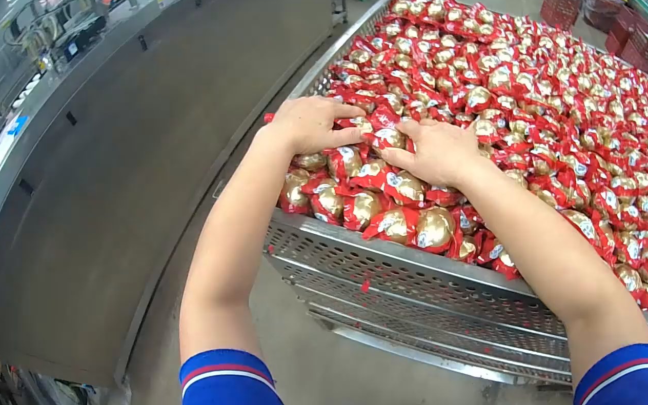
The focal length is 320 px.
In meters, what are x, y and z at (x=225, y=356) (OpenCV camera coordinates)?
(-0.093, 0.129, 0.244)

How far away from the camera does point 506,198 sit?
273 millimetres

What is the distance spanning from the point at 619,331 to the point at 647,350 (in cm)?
3.6

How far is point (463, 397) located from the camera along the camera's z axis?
1129 millimetres

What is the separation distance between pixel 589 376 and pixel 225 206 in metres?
0.374

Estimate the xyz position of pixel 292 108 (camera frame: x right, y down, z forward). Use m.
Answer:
(-0.044, -0.121, 0.399)

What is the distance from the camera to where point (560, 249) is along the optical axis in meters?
0.225

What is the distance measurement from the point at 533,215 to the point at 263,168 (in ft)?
0.922

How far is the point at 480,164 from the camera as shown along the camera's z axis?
0.309m

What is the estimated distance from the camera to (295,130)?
0.377m

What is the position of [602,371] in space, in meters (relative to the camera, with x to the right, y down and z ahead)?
(0.201, 0.126, 0.140)

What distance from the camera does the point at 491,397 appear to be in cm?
109.8

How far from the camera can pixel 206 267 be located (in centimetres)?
30.0

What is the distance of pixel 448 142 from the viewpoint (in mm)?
339

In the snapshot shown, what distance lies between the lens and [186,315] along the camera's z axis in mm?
284
